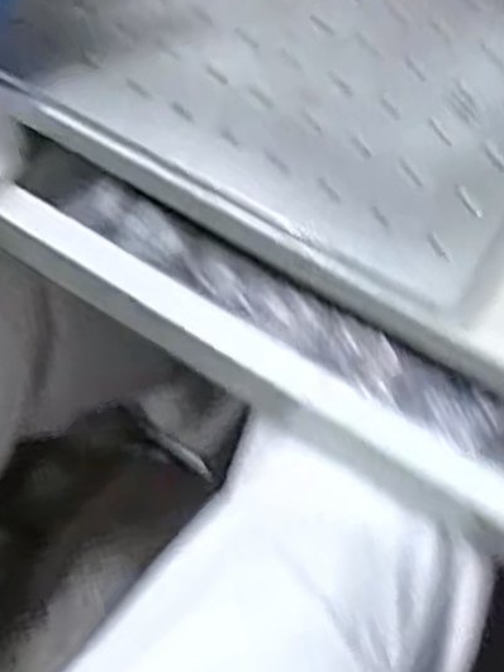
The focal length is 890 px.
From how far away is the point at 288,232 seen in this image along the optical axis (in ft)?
1.184

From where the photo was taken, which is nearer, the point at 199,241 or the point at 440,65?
the point at 440,65

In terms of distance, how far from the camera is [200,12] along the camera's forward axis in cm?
39.7

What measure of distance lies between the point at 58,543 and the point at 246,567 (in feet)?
2.128

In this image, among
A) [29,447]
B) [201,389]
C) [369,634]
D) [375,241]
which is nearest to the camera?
[375,241]

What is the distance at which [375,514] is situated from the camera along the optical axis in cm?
42.6

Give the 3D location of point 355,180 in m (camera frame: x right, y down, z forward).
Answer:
(0.043, -0.065, 0.365)

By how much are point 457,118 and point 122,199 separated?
17.1cm

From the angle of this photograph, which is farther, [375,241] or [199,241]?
[199,241]

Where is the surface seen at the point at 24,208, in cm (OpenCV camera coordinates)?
(-10.5, -6.0, 41.6)

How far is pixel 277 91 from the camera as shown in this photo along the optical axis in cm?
38.2

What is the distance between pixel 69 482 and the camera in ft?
3.433

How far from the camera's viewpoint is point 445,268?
1.137 ft

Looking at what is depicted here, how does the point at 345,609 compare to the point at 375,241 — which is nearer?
the point at 375,241

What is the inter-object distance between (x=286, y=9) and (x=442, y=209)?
11.8cm

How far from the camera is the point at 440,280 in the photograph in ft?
1.132

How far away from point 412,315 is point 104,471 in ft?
2.477

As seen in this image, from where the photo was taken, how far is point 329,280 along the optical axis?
1.196ft

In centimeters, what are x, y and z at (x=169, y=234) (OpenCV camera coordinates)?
(-4.0, -4.9, 43.3)

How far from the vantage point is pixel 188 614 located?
460 mm

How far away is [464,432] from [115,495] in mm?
722

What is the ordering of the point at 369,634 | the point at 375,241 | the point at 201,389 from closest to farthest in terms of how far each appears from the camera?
1. the point at 375,241
2. the point at 369,634
3. the point at 201,389
